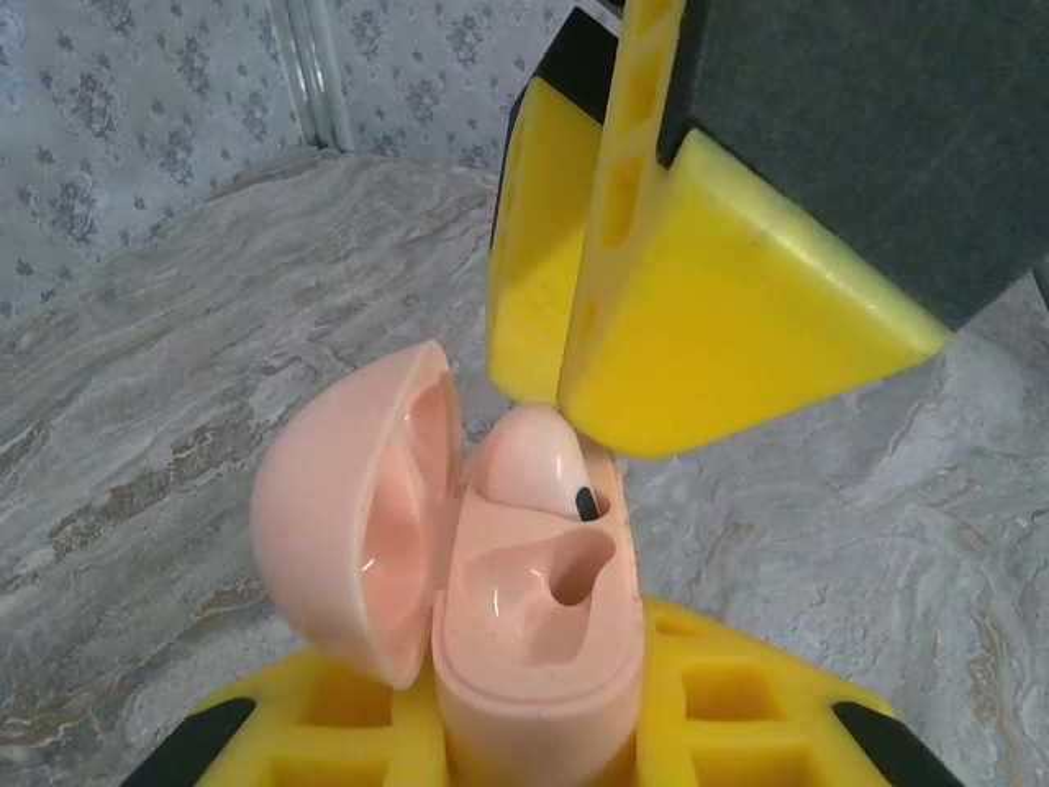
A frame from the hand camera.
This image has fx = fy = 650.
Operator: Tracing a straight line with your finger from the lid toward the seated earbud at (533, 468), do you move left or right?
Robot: right
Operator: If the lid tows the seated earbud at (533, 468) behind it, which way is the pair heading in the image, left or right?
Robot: left
